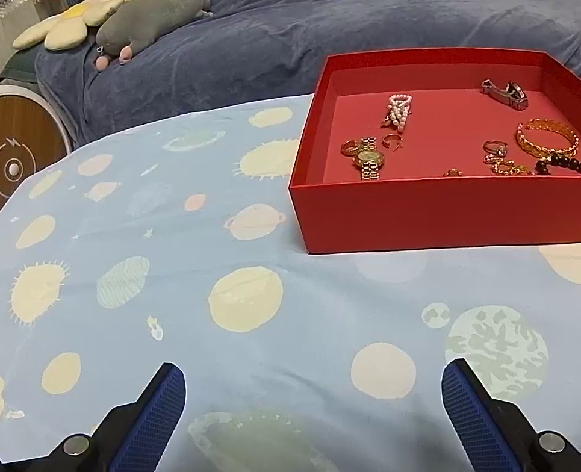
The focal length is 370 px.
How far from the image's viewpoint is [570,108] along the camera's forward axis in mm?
264

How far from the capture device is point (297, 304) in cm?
19.7

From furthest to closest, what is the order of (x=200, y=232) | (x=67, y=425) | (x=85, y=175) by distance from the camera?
(x=85, y=175), (x=200, y=232), (x=67, y=425)

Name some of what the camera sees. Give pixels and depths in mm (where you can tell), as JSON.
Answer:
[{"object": "dark bead bracelet", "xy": [569, 164]}, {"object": "gold watch", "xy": [368, 161], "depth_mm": 267}, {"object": "red open box", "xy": [481, 215], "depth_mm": 179}, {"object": "dark metal clip", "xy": [504, 93], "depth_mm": 312}, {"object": "gold bangle", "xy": [548, 138]}]

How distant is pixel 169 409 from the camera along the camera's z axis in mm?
100

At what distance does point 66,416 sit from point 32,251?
0.645 feet

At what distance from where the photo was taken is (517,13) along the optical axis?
0.63 metres

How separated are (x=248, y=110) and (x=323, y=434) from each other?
0.36 meters

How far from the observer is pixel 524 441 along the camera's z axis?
6.4 centimetres

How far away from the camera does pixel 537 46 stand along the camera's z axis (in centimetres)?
62.1

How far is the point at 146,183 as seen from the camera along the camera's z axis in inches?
13.57

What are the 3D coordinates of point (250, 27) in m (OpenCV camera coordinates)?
(-0.108, -0.534, 0.845)

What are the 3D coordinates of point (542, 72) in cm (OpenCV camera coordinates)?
(26.4, -18.4, 30.6)

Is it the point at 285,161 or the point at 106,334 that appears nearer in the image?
the point at 106,334

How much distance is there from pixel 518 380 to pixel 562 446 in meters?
0.09

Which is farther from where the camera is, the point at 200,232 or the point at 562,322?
the point at 200,232

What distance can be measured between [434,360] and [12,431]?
260 mm

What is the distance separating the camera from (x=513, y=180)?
160 millimetres
